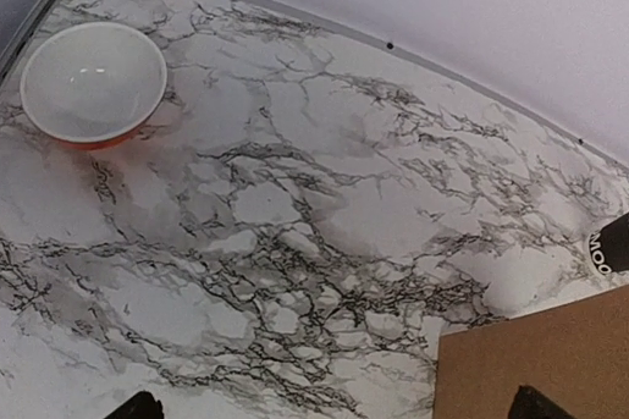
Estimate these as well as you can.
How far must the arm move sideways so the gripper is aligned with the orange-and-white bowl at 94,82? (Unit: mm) 203 to the left
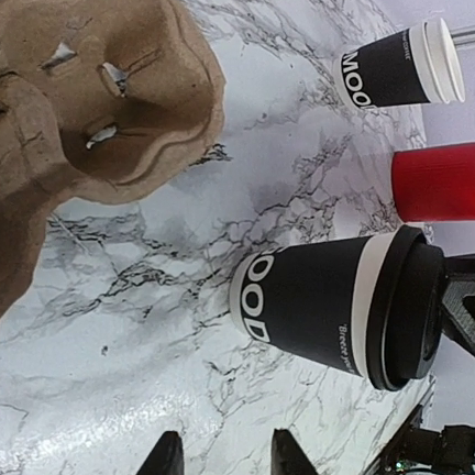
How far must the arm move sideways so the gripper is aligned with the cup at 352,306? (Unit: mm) 60 to the right
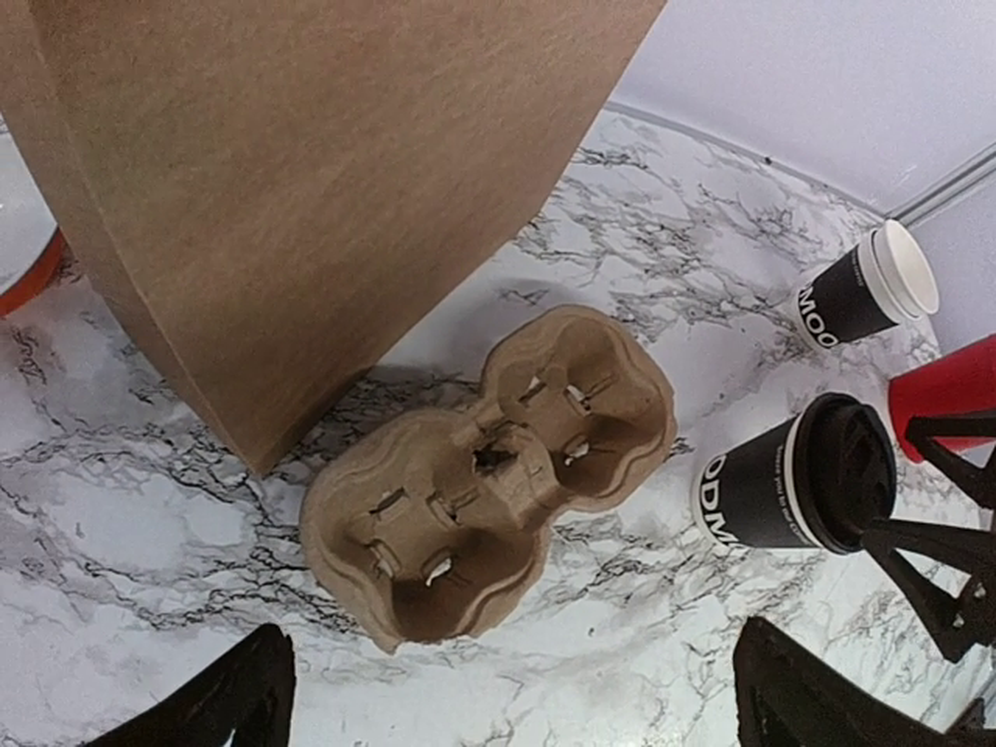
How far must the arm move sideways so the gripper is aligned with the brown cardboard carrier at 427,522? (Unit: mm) 44 to the left
